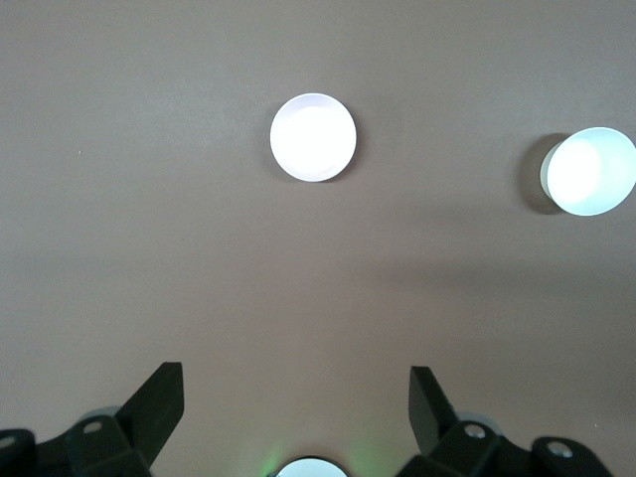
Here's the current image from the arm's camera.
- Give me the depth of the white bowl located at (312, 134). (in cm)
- 57.3 cm
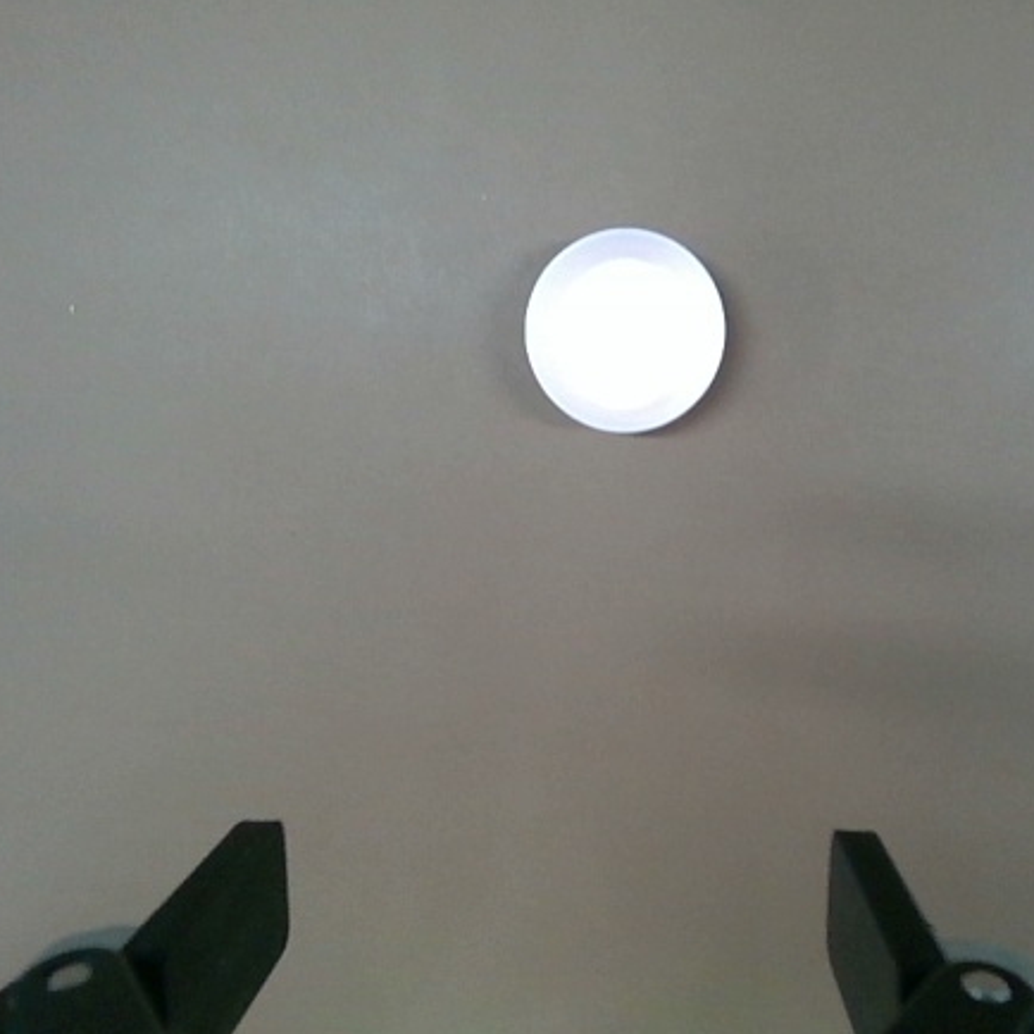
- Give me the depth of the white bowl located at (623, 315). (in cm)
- 59.1 cm
